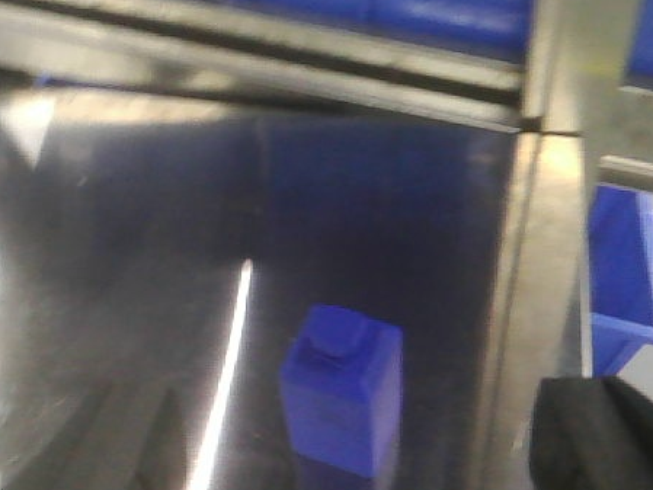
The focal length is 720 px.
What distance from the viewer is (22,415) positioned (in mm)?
390

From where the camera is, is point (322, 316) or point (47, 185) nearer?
point (322, 316)

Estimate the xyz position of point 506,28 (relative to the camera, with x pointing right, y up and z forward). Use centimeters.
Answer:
(13.9, 16.7, 55.0)

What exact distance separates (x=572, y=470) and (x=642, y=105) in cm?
51.3

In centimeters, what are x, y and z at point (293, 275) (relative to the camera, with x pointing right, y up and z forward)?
(-2.1, -1.9, 45.6)

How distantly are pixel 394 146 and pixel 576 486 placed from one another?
1.544 feet

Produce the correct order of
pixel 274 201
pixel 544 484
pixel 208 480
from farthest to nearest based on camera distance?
pixel 274 201 > pixel 208 480 > pixel 544 484

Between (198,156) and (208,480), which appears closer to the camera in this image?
(208,480)

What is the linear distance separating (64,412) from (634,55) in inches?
18.39

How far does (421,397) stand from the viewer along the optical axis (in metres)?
0.39

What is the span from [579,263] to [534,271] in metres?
0.03

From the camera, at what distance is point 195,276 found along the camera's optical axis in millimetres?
458

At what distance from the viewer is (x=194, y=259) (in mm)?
469

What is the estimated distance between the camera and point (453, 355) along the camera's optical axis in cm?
40.6

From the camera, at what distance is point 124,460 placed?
9.2cm

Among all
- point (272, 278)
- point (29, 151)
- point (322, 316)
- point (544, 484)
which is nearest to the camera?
point (544, 484)

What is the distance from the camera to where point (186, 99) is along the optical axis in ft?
1.95

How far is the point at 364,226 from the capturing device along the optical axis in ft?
1.60

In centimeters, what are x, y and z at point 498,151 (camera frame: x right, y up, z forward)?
(13.0, 7.1, 54.0)

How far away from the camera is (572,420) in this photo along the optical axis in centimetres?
9.8

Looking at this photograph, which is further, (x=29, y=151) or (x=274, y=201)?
(x=29, y=151)

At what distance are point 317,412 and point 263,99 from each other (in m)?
0.34
